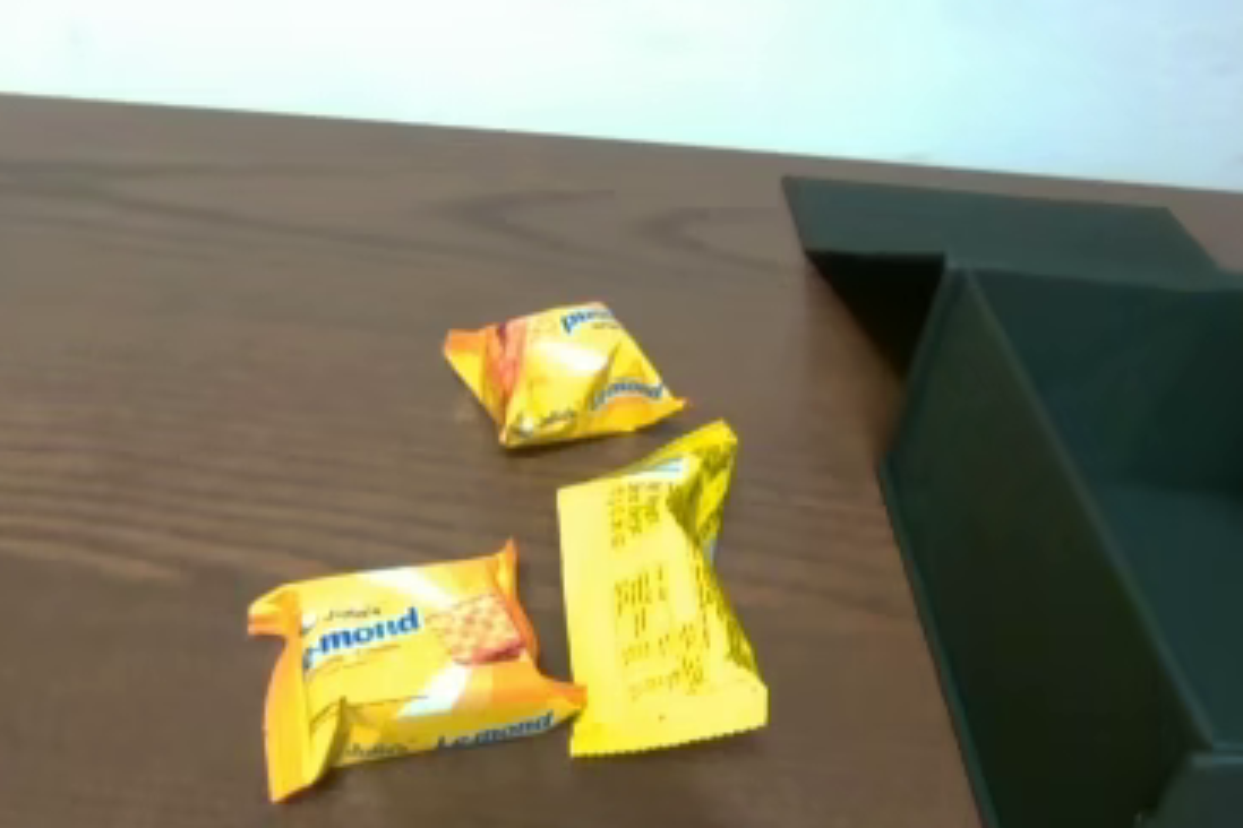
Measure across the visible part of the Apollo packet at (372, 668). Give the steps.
Real size: about 6.9 cm
Edge pixels: (268, 696), (531, 628)
Size in the image = sqrt((531 - 268)^2 + (696 - 628)^2) = 272 px
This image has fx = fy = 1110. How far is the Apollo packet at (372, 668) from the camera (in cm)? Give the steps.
Depth = focal length * real size / size in the image = 1110 * 6.9 / 272 = 28.2 cm
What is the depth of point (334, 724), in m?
0.269
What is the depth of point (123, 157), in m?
0.540
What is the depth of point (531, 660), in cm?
28.2
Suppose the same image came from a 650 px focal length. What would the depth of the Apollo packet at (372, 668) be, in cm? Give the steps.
Depth = focal length * real size / size in the image = 650 * 6.9 / 272 = 16.5 cm
